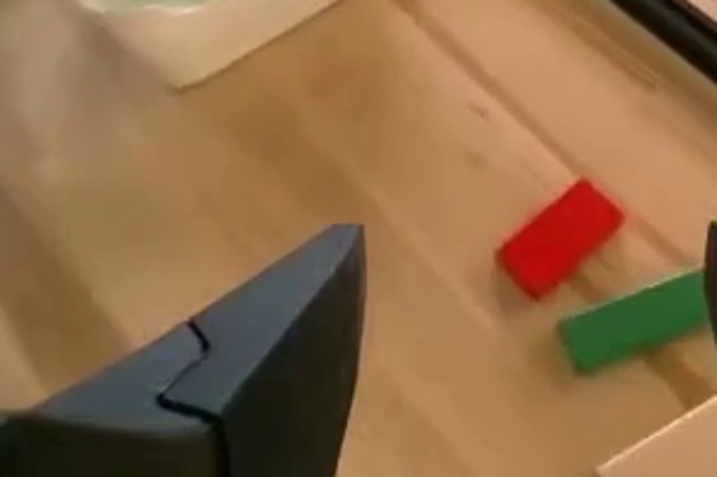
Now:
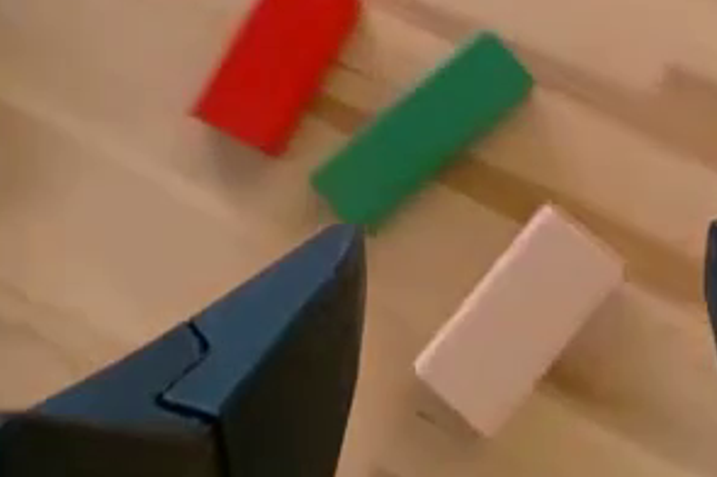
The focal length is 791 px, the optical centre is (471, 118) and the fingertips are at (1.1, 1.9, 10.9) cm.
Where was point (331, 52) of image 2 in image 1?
[594, 246]
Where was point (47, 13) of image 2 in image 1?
[420, 161]
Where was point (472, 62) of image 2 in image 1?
[689, 285]
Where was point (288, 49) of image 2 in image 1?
[566, 235]
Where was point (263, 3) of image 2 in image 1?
[559, 201]
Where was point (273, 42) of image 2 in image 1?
[561, 227]
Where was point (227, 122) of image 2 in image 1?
[511, 268]
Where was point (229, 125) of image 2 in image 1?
[512, 270]
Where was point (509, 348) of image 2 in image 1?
out of view
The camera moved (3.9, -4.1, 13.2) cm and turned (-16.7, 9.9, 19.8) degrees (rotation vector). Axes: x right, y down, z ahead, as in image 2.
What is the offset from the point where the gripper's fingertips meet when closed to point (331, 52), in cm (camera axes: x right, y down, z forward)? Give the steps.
Same point in image 1: (594, 246)
Lens distortion: small
Without the rotation = (594, 246) rotated by (16.7, -9.9, -19.8) degrees = (454, -8)
Disparity in x = 454 - 331 = 123 px
Pixels from centre = 454 - 471 = -17 px
Depth = (focal length × move right - pixels from centre × move ahead) / disparity = (791 × 3.9 - (-17) × 13.2) / 123 = (3084.9 - (-224.4)) / 123 = 3309.3 / 123 = 26.9 cm
Right of the camera = (x - centre x) × depth / focal length = (331 - 471) × 26.9 / 791 = -4.8 cm
Down from the camera = (y - centre y) × depth / focal length = (52 - 118) × 26.9 / 791 = -2.2 cm
From the fingertips = (right, down, depth) - fingertips = (-4.8, -2.2, 26.9) - (1.1, 1.9, 10.9) = (-5.9, -4.1, 16.0) cm
Between the fingers? no
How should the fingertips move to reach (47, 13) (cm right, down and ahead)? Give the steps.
Same point in image 1: (420, 161)
Lens distortion: small
Without the rotation = (420, 161) rotated by (16.7, -9.9, -19.8) degrees = (256, -31)
Disparity in x = 256 - 47 = 209 px
Pixels from centre = 256 - 471 = -215 px
Depth = (focal length × move right - pixels from centre × move ahead) / disparity = (791 × 3.9 - (-215) × 13.2) / 209 = (3084.9 - (-2838)) / 209 = 5922.9 / 209 = 28.3 cm
Right of the camera = (x - centre x) × depth / focal length = (47 - 471) × 28.3 / 791 = -15.2 cm
Down from the camera = (y - centre y) × depth / focal length = (13 - 118) × 28.3 / 791 = -3.8 cm
From the fingertips = (right, down, depth) - fingertips = (-15.2, -3.8, 28.3) - (1.1, 1.9, 10.9) = (-16.3, -5.7, 17.4) cm
Between the fingers? no
